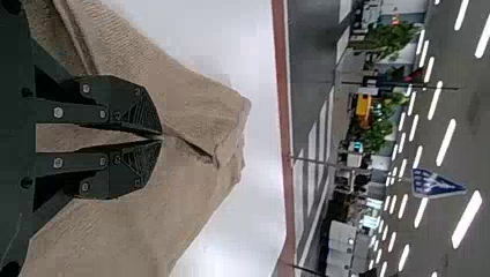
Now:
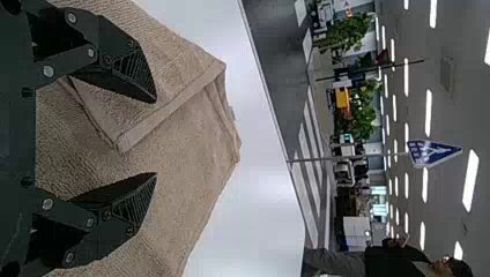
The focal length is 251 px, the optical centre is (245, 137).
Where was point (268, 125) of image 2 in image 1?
[275, 144]
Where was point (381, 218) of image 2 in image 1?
[369, 230]
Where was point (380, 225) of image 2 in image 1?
[366, 238]
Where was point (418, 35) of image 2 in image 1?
[461, 62]
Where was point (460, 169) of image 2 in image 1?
[459, 207]
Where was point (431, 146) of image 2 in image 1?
[436, 178]
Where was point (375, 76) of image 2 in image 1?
[403, 91]
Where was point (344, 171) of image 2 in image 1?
[345, 178]
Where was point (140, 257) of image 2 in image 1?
[141, 262]
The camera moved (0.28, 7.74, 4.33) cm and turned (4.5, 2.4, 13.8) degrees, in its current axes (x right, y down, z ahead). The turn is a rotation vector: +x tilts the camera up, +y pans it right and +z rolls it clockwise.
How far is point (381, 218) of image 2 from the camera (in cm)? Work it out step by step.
In image 1: (369, 230)
Lens distortion: small
Without the rotation = (369, 230) rotated by (-4.5, -2.4, -13.8) degrees = (380, 219)
Shift in x = 380 - 381 = -1 px, too small to triangulate
Depth by eye ≈ 902.7 cm
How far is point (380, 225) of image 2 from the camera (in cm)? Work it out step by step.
In image 1: (366, 238)
Lens distortion: small
Without the rotation = (366, 238) rotated by (-4.5, -2.4, -13.8) degrees = (380, 228)
Shift in y = 228 - 225 = 3 px, too small to triangulate
Depth by eye ≈ 895.6 cm
